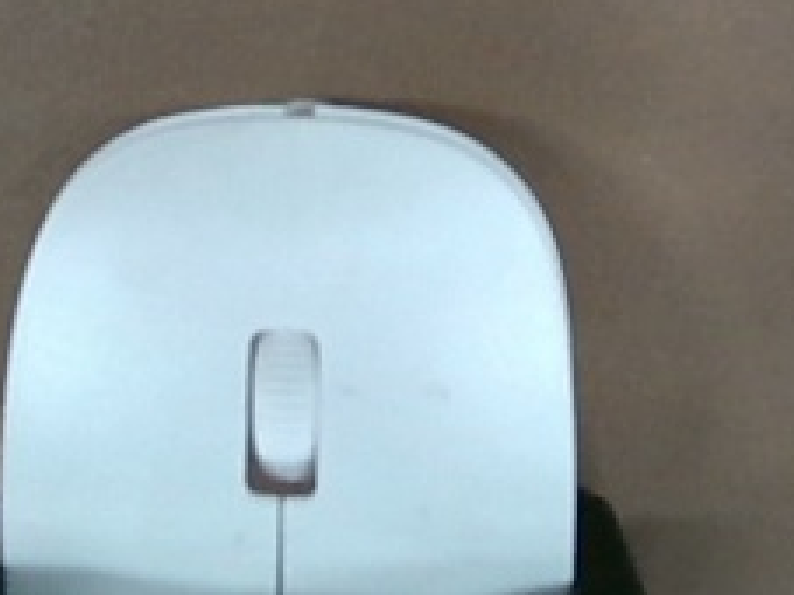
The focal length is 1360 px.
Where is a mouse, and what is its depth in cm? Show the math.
Pixel: (288, 439)
Edge pixels: (1, 516), (571, 516)
Size in the image = 571 - 1 = 570 px
Actual size: about 5.6 cm
Depth = focal length * actual size / size in the image = 1360 * 5.6 / 570 = 13.4 cm
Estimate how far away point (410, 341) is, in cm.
13.2
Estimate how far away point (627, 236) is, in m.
0.142
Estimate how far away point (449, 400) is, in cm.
13.2
